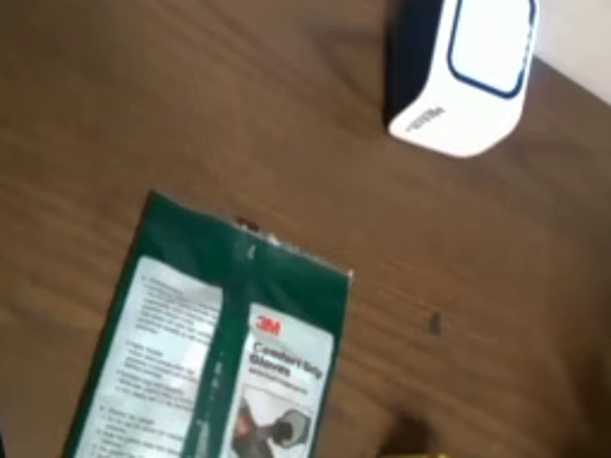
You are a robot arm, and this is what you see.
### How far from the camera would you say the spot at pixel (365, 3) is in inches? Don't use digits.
twenty-three inches

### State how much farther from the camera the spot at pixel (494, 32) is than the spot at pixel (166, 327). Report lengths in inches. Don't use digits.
four inches

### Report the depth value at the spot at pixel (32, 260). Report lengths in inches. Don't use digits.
sixteen inches

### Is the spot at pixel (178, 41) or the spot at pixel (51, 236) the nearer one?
the spot at pixel (51, 236)

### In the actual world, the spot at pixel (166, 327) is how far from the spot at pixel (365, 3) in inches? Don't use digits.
twelve inches

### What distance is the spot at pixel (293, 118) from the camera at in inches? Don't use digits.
twenty inches

